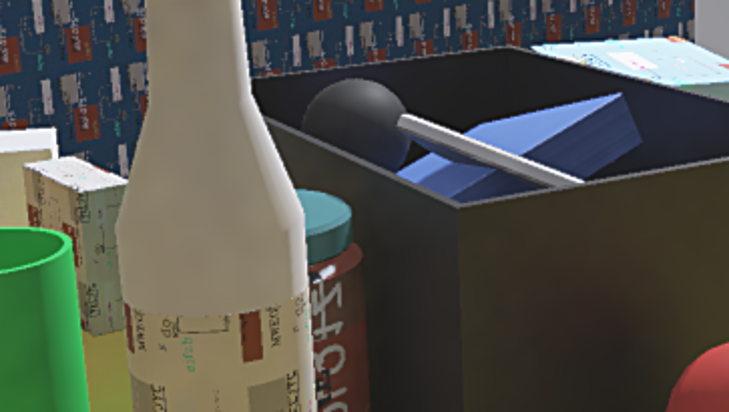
Question: If I drew a straight line from the point at (629, 125) to the point at (649, 53), how long would it be, in cm?
Answer: ~37.1 cm.

Question: What's the z-distance of the point at (99, 372) from the camera, in cm?
Answer: ~75.2 cm.

Question: Please compare the point at (649, 53) and the point at (531, 216) and say which is nearer to the camera.
Answer: The point at (531, 216).

Question: Please report the distance between the lens and the point at (629, 125). Answer in cm.
Answer: ~73.4 cm.

Question: depth of the point at (189, 390)
Answer in cm.
Answer: ~47.9 cm.

Question: Of the point at (328, 93) and the point at (219, 79), which has the smaller depth?
Answer: The point at (219, 79).

